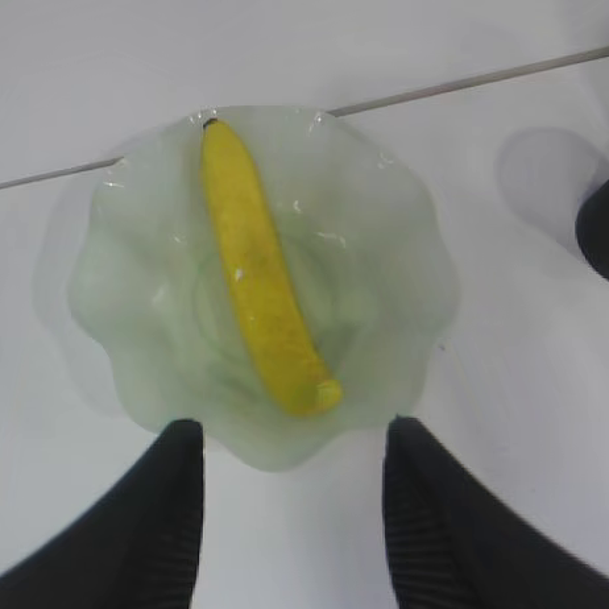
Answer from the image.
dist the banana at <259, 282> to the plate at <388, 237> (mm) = 90
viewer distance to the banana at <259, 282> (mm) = 382
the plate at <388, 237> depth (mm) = 410
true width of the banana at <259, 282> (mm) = 37
